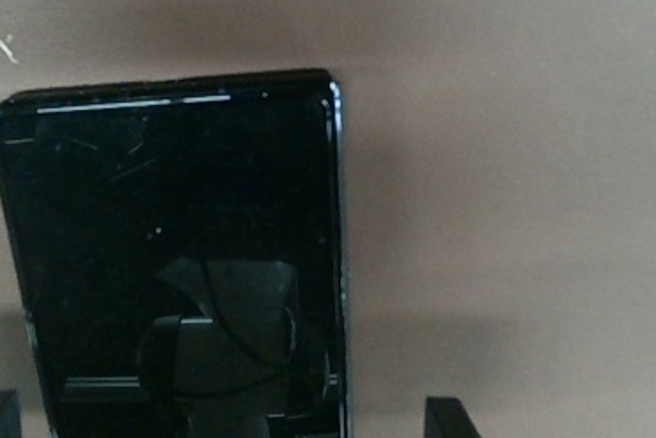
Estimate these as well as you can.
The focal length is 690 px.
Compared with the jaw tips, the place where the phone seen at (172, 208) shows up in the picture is higher.
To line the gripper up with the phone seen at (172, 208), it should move 10 mm to the left and 53 mm up.
